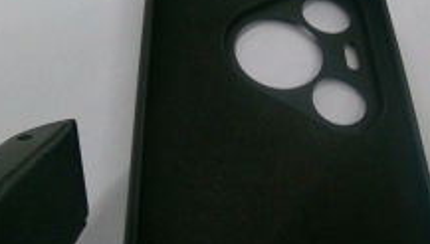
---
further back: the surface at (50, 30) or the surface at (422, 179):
The surface at (50, 30).
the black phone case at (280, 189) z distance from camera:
12 cm.
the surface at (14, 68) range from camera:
13 cm.
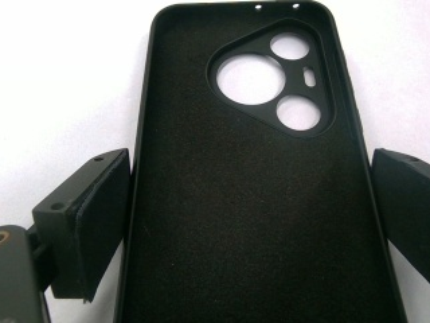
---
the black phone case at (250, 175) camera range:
9 cm.
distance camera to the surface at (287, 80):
11 cm.
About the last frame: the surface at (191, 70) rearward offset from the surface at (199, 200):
2 cm.
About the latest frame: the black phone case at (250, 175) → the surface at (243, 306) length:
4 cm.
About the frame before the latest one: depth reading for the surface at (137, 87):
12 cm.
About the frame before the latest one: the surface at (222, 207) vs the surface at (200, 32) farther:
The surface at (200, 32).
